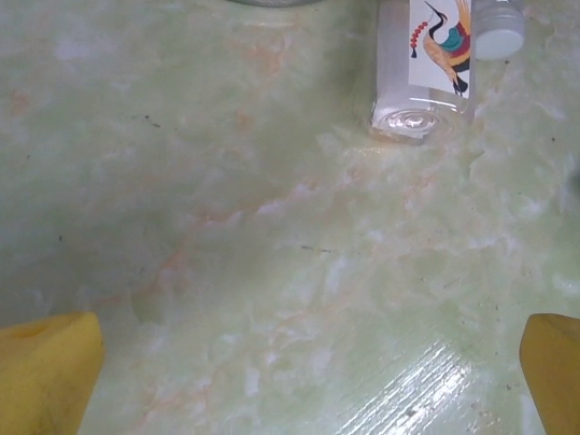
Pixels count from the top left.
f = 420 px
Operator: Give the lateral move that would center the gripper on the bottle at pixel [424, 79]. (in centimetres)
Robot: My estimate is 6.2 centimetres to the right.
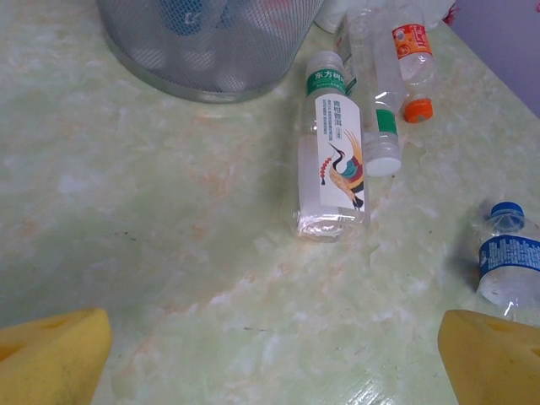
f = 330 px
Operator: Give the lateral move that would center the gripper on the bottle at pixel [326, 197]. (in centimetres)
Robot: My estimate is 4.0 centimetres to the right.
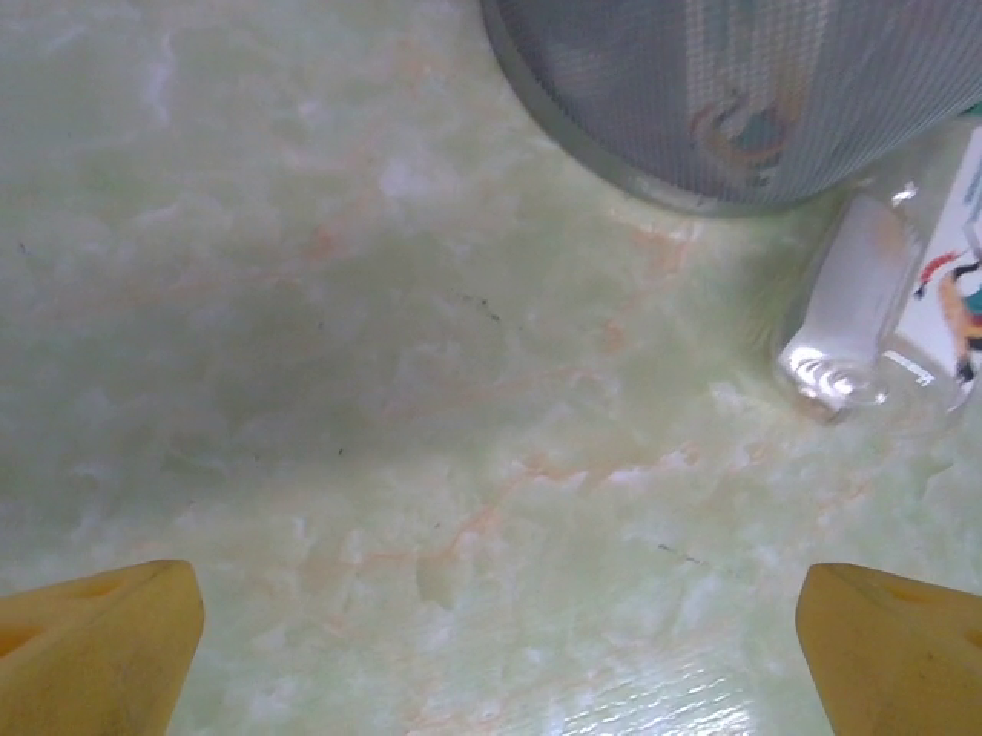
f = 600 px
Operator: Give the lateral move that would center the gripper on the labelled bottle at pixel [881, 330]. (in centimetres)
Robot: My estimate is 14.3 centimetres to the right.
